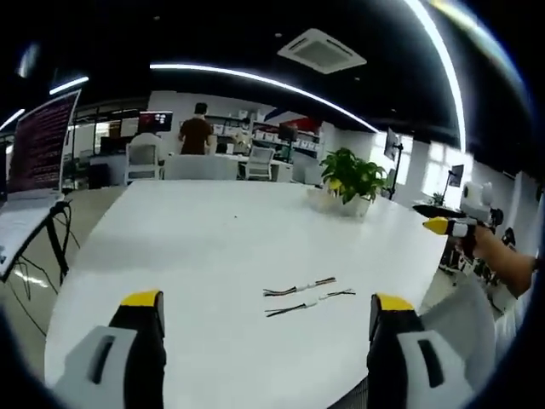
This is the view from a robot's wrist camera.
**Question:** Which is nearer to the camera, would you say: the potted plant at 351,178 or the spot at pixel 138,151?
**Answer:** The potted plant at 351,178.

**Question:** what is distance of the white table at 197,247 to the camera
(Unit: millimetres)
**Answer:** Around 418 mm.

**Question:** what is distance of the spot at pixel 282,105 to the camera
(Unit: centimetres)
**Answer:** Around 560.1 cm.

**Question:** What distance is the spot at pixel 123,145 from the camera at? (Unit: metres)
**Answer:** Around 3.629 m.

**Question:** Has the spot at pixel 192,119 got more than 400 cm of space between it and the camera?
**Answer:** Nope.

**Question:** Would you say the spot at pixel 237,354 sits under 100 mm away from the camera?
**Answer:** Nope.

